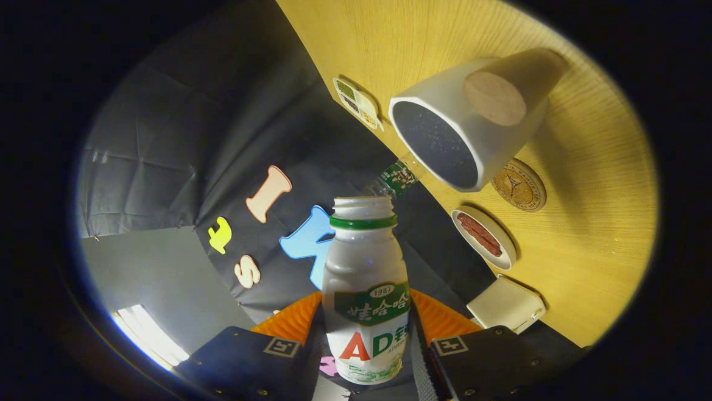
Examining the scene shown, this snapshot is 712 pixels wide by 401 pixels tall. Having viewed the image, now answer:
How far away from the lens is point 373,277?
94 mm

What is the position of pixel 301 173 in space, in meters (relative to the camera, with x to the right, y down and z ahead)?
(-0.250, -0.140, 0.883)

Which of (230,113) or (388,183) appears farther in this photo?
(230,113)

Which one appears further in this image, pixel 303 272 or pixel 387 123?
pixel 303 272

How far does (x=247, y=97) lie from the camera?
0.657 m

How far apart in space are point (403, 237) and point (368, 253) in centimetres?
68.8

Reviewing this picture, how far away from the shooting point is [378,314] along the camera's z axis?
3.57 inches

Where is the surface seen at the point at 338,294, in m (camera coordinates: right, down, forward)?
(-0.010, 0.057, 0.095)

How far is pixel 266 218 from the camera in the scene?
924mm

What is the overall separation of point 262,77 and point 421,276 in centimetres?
116.2

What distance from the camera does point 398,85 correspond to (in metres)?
0.263

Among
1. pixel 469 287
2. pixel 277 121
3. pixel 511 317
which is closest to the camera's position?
pixel 511 317

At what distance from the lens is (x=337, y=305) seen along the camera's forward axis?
9.5 cm

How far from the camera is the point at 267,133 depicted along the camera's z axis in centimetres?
85.9

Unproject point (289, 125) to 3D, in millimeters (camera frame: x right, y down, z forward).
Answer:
(-329, -423, 884)

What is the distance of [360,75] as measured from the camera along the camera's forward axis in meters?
0.334

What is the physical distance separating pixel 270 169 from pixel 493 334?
3.342ft

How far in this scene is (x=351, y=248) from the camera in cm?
10.0

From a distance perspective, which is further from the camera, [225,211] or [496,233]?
[225,211]

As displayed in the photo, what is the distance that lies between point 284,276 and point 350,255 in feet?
3.139

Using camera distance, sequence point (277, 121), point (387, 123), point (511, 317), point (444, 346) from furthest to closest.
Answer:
point (277, 121)
point (387, 123)
point (511, 317)
point (444, 346)

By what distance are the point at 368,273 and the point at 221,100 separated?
0.910 metres

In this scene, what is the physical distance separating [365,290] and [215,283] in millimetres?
1516
